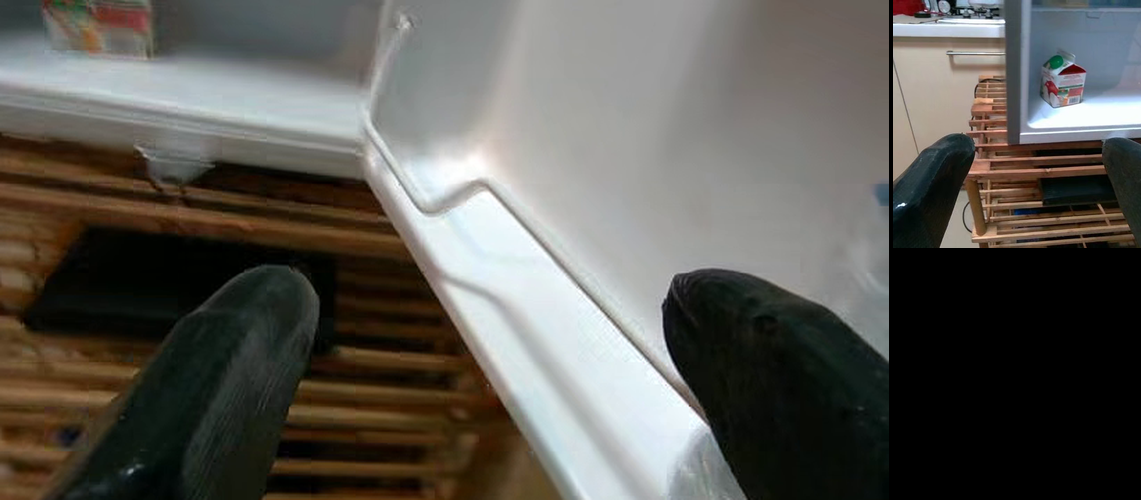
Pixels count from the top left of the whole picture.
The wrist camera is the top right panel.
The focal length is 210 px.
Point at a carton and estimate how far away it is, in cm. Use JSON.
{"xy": [1063, 80], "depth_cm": 41.1}
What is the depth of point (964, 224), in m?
0.913
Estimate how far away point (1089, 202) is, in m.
0.495
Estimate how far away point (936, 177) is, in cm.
6.4
